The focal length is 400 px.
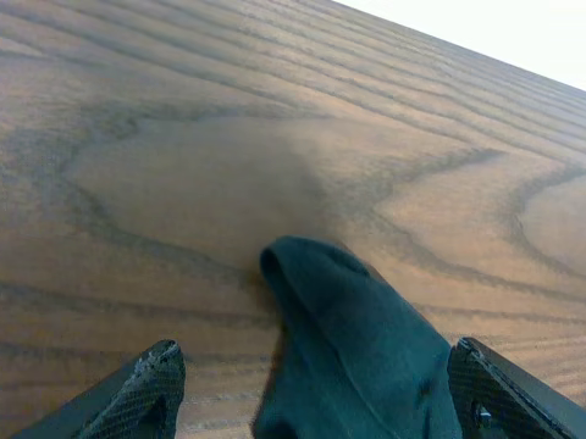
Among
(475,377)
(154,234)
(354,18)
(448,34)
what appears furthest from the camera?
(448,34)

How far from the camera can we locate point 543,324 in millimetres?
190

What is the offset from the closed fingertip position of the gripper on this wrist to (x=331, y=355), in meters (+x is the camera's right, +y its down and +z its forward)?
(0.008, 0.013, 0.041)

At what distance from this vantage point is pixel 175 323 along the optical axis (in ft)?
0.41

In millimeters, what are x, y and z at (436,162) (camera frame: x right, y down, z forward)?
(70, -28, 190)

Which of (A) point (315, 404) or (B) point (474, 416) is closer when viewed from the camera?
(B) point (474, 416)

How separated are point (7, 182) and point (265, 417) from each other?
0.343 feet

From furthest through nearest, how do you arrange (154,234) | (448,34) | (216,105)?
1. (448,34)
2. (216,105)
3. (154,234)

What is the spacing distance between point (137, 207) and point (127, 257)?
1.6 centimetres

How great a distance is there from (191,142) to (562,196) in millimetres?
213

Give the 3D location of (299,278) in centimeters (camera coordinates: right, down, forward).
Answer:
(0.3, 2.0, 13.7)

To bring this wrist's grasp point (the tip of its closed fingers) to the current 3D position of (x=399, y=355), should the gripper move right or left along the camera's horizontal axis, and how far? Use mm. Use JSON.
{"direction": "right", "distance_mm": 33}

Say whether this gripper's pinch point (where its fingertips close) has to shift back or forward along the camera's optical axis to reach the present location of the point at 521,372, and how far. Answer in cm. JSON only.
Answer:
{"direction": "back", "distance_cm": 2.4}

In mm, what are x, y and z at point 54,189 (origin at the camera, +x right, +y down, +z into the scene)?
(-71, -9, 122)

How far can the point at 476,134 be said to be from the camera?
20.8 centimetres

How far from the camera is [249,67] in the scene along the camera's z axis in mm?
162

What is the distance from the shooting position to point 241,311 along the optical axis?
0.13 m

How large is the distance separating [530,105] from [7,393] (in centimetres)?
28.1

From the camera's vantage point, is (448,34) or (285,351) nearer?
(285,351)

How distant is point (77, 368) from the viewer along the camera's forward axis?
4.44 inches

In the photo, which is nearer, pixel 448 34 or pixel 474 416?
pixel 474 416

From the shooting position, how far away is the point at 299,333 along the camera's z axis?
0.14 meters

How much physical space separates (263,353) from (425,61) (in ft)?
0.55

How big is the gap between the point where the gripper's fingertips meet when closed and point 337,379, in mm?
47

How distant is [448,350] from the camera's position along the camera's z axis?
154 millimetres

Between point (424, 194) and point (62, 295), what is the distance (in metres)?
0.15

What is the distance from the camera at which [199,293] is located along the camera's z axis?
0.13 m
